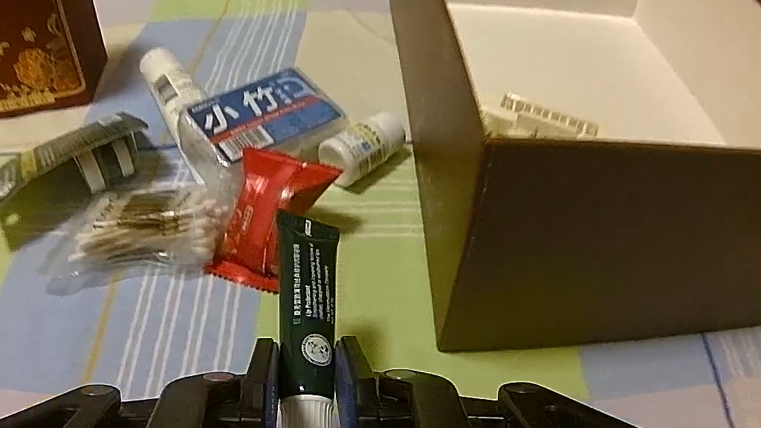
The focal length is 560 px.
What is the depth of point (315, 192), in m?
0.27
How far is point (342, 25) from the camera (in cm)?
44.4
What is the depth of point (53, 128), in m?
0.38
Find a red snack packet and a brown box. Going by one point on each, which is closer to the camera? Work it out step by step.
Red snack packet: at (276, 181), depth ≈ 26.6 cm
Brown box: at (739, 177), depth ≈ 15.2 cm
Comparison: 15.2 < 26.6
Closer to the camera: brown box
